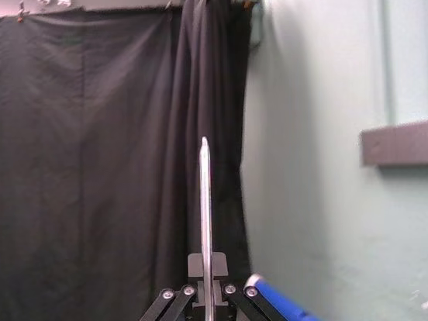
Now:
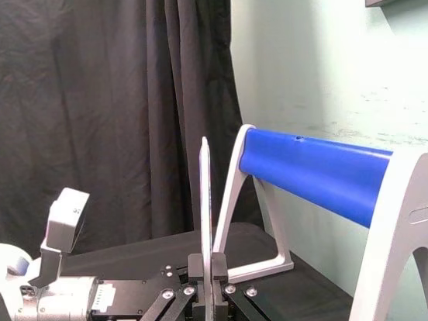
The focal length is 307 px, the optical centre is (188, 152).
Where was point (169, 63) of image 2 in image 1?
[184, 178]
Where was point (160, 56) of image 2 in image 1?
[177, 171]
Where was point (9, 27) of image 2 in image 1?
[46, 128]
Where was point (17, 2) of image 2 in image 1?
[57, 108]
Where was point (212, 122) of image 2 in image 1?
[219, 241]
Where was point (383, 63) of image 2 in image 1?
[380, 216]
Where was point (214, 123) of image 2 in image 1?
[221, 241]
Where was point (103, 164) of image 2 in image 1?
[108, 264]
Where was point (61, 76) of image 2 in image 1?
[83, 175]
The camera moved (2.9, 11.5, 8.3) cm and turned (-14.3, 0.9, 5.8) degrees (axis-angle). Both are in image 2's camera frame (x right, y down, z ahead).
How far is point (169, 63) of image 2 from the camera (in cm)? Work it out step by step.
Same point in image 1: (184, 178)
Lens distortion: small
Without the rotation = (184, 178) rotated by (14.3, -0.9, -5.8) degrees = (178, 102)
Parallax in y = 102 − 63 = 39 px
Pixels from centre = 102 − 152 = -50 px
Depth = (focal length × move down − pixels from centre × move ahead) ÷ parallax = (307 × 11.5 − (-50) × 8.3) ÷ 39 = (3530.5 − (-415)) ÷ 39 = 3945.5 ÷ 39 = 101.2 cm
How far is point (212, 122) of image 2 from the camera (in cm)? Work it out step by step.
Same point in image 1: (219, 241)
Lens distortion: small
Without the rotation = (219, 241) rotated by (14.3, -0.9, -5.8) degrees = (218, 159)
Parallax in y = 159 − 122 = 37 px
Pixels from centre = 159 − 152 = 7 px
Depth = (focal length × move down − pixels from centre × move ahead) ÷ parallax = (307 × 11.5 − 7 × 8.3) ÷ 37 = (3530.5 − 58.1) ÷ 37 = 3472.4 ÷ 37 = 93.8 cm
